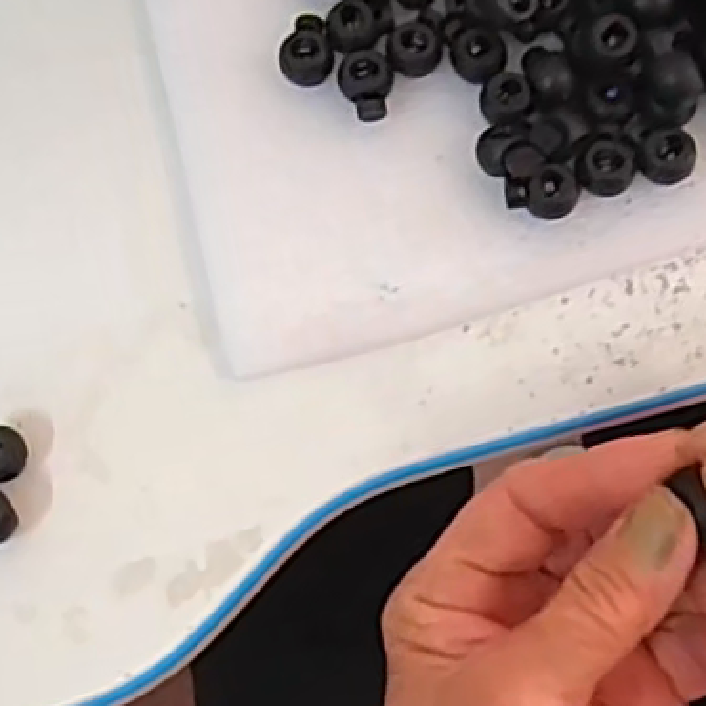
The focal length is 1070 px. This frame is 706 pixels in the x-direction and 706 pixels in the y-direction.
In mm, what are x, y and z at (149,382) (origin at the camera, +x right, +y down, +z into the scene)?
(-63, 9, 336)

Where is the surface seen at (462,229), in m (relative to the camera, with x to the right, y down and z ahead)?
(0.034, -0.038, 0.332)

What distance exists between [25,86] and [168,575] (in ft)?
0.586

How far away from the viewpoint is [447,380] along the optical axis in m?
0.329

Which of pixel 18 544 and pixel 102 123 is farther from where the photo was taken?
pixel 102 123

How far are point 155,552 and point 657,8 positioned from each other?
0.732 feet

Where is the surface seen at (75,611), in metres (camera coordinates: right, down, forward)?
(-0.081, 0.075, 0.320)

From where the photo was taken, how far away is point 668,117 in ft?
1.068

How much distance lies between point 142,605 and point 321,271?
113 millimetres

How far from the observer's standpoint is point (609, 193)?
326 millimetres

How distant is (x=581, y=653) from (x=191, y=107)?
211 mm

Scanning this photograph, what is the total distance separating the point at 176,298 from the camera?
34.1 cm

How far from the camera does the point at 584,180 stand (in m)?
0.323

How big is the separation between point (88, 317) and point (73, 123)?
7.1cm

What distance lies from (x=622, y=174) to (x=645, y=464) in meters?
0.105

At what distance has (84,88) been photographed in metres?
0.369

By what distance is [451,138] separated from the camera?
0.337 m

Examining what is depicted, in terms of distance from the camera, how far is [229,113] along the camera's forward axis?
0.347 metres

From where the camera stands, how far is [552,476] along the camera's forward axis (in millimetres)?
266

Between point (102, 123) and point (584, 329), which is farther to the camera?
point (102, 123)

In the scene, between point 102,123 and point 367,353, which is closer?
point 367,353
